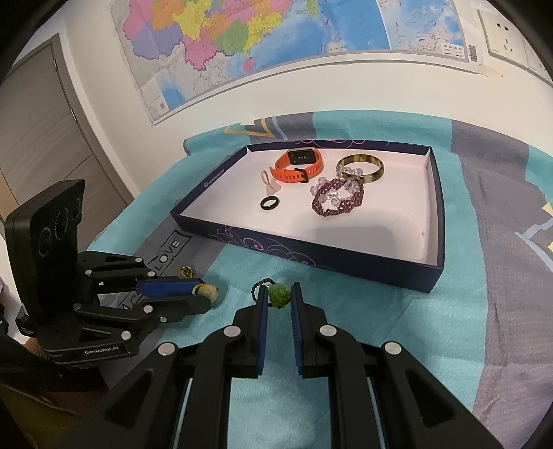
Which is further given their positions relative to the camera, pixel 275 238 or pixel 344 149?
pixel 344 149

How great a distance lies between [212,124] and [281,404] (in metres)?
0.604

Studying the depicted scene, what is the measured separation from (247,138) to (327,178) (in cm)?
29.4

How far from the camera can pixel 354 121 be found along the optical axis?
30.9 cm

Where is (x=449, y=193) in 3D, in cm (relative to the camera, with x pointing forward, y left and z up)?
(17.3, -19.1, 5.1)

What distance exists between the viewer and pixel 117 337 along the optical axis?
3.65 inches

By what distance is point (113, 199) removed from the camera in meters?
1.095

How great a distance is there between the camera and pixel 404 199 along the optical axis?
0.190 metres

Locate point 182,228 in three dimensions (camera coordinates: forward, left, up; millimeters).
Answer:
(266, 129, 15)

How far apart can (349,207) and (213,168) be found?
12.16 inches

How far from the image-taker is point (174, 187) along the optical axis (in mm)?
406

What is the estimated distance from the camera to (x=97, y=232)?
3.327 feet

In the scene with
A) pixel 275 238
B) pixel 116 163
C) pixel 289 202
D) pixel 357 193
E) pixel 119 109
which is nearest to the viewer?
pixel 275 238

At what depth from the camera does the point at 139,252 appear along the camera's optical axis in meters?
0.275

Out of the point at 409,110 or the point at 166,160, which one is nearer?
the point at 409,110

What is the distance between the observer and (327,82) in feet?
0.961

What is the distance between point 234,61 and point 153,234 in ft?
1.273

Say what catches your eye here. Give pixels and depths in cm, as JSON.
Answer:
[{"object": "green carved pendant", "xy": [278, 296], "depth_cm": 12.5}]
